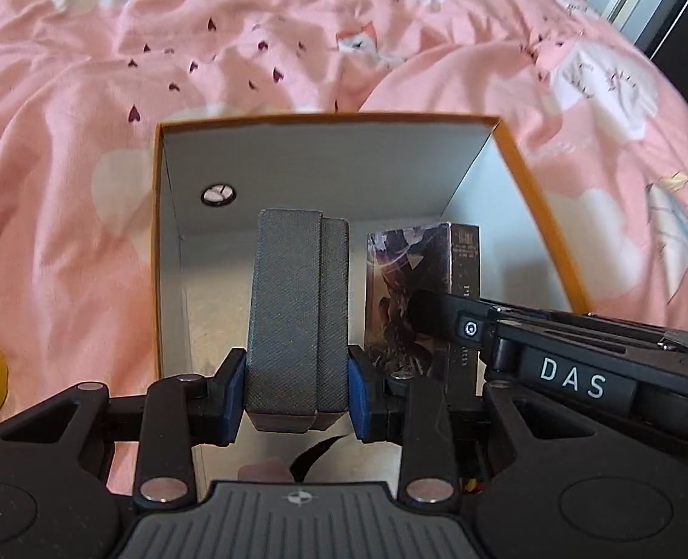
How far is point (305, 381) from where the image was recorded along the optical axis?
0.137 m

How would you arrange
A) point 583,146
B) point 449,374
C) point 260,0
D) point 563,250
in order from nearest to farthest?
point 449,374 < point 563,250 < point 583,146 < point 260,0

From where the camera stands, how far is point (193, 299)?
0.297 meters

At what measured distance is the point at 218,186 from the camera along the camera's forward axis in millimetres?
277

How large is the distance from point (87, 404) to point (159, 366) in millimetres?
85

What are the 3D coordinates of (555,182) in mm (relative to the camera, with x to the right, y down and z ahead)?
(165, -72, 319)

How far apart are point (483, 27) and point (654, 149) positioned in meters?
0.297

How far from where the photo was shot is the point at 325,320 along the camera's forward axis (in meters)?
0.148

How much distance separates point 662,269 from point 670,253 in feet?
0.078

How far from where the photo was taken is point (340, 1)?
0.518m

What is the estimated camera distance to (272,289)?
0.148 metres

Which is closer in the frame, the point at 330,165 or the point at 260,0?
the point at 330,165

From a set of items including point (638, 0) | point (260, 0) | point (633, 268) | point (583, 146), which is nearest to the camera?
point (633, 268)

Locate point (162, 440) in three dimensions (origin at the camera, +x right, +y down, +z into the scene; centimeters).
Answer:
(-3.2, 2.9, 7.3)

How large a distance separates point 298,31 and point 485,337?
1.449 ft

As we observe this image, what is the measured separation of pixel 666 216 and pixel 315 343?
32.6 cm

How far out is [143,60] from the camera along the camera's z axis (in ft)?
1.158

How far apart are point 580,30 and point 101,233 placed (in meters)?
0.885

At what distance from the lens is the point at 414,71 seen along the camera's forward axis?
0.435 metres

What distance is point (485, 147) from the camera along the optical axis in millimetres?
296

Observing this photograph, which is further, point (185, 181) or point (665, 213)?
point (665, 213)

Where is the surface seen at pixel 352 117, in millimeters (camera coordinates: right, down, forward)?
(6, -92, 248)

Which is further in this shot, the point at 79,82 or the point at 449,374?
the point at 79,82
